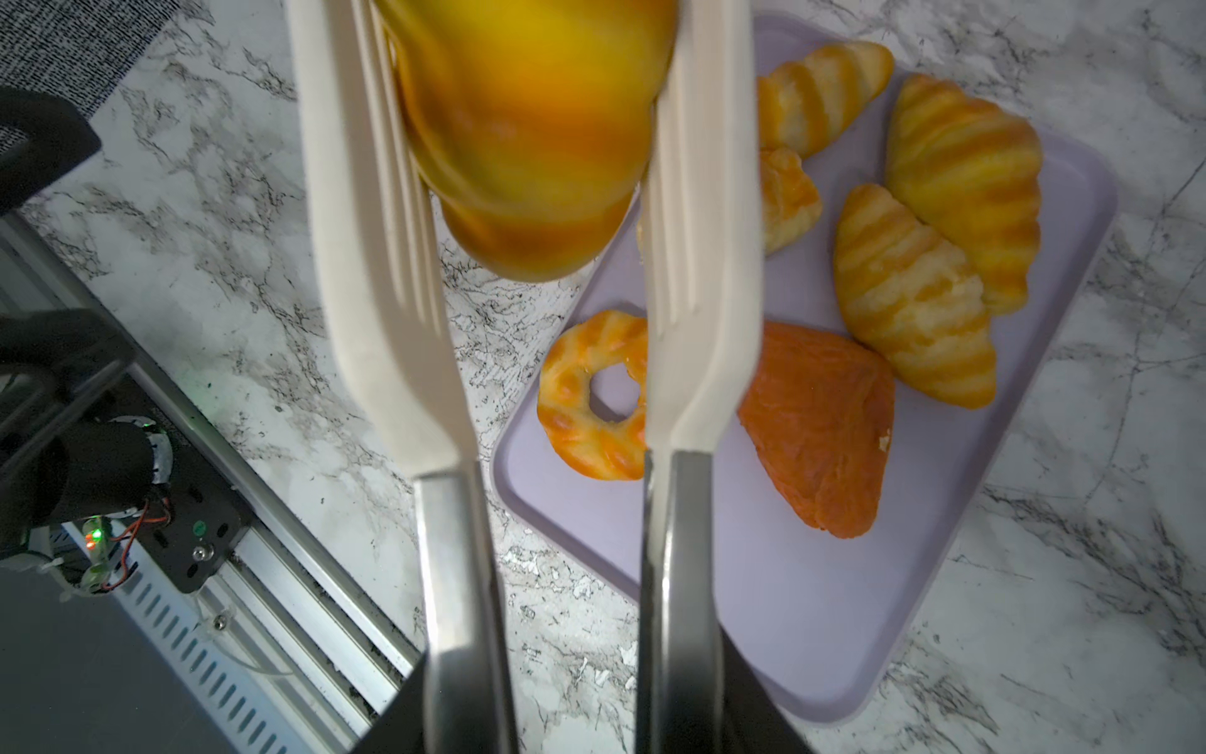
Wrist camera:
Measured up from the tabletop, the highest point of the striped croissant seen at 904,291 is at 0.051m.
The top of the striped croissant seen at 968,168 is 0.052m above the tabletop.
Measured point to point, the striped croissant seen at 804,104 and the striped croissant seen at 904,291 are 0.124m apart.
